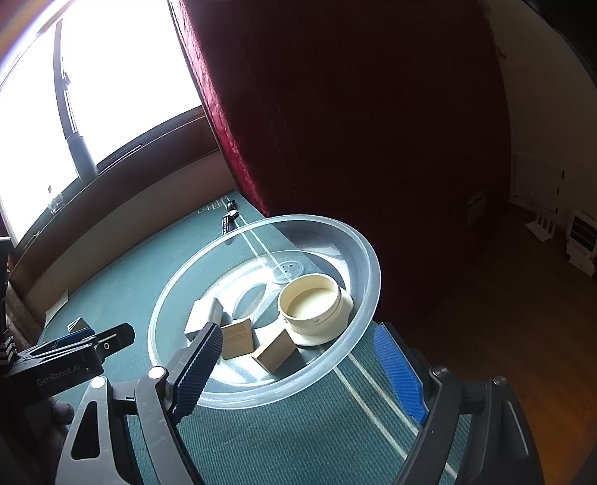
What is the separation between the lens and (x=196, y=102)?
22.62 inches

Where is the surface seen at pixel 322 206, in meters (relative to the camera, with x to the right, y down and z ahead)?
(0.046, -0.113, 0.455)

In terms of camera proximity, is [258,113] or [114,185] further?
[114,185]

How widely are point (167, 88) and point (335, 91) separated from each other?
22.76 inches

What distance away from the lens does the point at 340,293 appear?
175mm

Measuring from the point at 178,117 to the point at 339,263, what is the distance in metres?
0.719

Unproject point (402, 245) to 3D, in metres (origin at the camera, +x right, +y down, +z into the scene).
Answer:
(0.288, -0.047, 0.606)

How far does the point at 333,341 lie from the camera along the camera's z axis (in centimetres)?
16.9

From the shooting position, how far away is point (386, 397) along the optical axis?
0.123m

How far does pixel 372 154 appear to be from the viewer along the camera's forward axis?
451mm

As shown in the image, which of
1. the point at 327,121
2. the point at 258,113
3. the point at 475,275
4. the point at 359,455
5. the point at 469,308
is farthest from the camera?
the point at 475,275

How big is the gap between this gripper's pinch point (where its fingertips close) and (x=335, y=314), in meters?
0.046

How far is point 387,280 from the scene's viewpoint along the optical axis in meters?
0.634

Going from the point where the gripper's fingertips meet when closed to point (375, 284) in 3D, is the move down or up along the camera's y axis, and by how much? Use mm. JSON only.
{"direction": "up", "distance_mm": 20}

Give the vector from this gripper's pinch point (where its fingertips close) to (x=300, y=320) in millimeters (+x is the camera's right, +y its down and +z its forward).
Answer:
(-1, 6, 33)

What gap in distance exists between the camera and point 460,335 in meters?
0.696

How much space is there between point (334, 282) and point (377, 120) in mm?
434

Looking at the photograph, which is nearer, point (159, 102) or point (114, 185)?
point (114, 185)

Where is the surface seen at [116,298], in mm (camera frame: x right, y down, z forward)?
(-344, 68, 327)

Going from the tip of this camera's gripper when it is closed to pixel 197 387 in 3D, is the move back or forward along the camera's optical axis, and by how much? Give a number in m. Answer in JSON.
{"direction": "back", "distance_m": 0.053}

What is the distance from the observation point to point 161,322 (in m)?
0.200

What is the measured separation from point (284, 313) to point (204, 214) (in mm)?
424

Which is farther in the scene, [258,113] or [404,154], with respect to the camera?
[404,154]

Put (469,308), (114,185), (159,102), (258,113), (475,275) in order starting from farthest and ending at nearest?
1. (475,275)
2. (469,308)
3. (159,102)
4. (114,185)
5. (258,113)

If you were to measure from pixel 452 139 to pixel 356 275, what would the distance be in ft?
2.334

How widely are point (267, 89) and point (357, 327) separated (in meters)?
0.400

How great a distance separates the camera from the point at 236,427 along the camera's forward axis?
0.426 ft
